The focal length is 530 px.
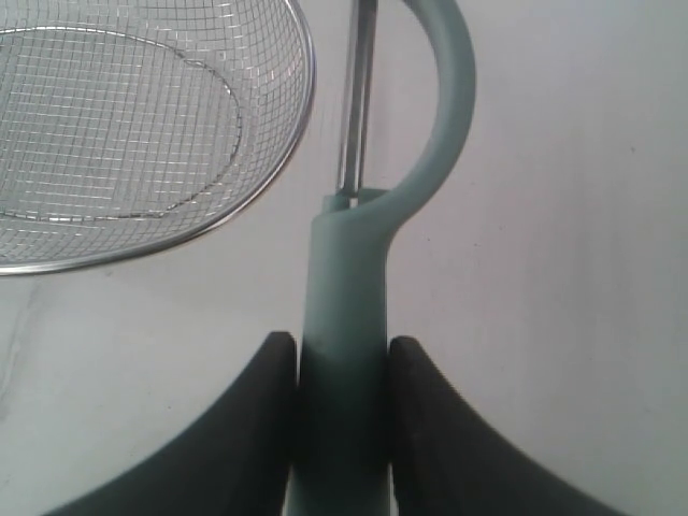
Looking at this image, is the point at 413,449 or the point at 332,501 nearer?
the point at 413,449

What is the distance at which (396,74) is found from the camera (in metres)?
0.345

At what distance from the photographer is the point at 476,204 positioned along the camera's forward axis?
1.043 feet

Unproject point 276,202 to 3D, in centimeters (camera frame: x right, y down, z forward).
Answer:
(-4.0, -1.9, 31.8)

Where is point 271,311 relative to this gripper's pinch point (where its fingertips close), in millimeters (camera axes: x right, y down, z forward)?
(-39, 11, 178)

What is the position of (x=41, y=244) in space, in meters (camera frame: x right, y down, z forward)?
(-0.162, 0.005, 0.287)

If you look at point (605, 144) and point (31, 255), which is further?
point (605, 144)

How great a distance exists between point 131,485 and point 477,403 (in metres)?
0.248

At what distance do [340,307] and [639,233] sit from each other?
0.263m

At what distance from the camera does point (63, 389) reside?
0.932 ft

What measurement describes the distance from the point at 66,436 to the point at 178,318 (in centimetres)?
8.0

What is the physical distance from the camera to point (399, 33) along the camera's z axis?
35.4 centimetres

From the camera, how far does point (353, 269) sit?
11.8 centimetres

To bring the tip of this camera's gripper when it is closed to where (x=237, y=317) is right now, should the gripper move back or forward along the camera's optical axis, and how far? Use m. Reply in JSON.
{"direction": "forward", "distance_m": 0.177}

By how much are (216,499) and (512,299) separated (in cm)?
26.5

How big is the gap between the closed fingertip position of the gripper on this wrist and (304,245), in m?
0.193

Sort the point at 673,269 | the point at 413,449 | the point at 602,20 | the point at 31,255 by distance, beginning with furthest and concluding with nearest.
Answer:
the point at 602,20 → the point at 673,269 → the point at 31,255 → the point at 413,449

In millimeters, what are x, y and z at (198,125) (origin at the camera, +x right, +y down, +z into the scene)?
(-89, -68, 329)

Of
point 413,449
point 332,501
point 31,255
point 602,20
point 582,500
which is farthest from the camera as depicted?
point 602,20

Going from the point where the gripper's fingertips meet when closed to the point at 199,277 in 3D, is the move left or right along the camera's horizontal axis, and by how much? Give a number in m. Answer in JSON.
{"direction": "left", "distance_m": 0.081}

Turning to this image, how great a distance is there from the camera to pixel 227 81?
33.6 centimetres

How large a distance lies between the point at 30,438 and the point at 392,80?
0.951 feet

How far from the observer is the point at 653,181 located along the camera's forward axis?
1.058ft

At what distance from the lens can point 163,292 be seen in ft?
0.986

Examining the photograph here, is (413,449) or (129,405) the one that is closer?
(413,449)

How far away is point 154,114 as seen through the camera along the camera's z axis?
332 mm

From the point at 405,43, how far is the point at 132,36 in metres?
0.178
